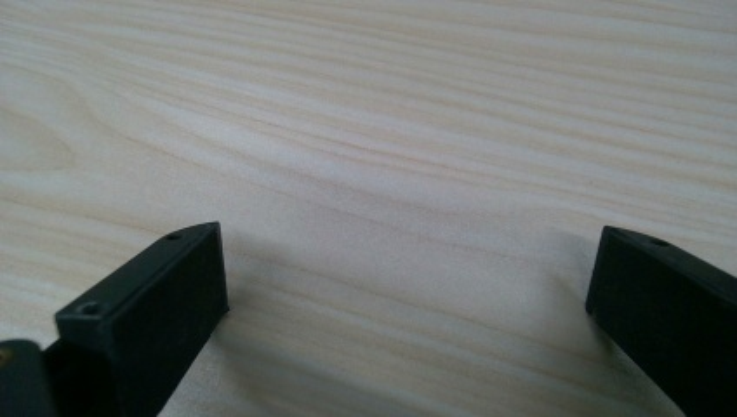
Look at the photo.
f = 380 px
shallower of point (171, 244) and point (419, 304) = point (171, 244)
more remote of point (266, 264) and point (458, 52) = point (458, 52)
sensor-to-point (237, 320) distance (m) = 0.10
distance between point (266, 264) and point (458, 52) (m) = 0.10
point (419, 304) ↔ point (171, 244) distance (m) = 0.06
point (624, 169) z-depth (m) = 0.12
